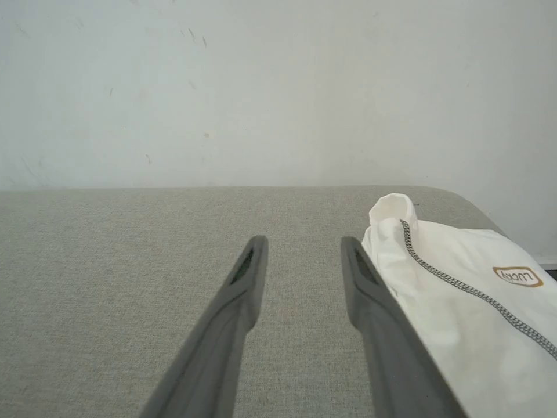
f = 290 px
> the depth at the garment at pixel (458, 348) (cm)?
15.1 centimeters
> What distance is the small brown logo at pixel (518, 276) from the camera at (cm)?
22.3 centimeters
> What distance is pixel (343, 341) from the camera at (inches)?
8.3 inches
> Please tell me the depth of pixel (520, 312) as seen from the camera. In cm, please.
17.7 centimeters
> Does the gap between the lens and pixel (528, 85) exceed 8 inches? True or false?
True
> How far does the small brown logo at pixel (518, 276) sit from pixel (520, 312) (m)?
0.063 meters
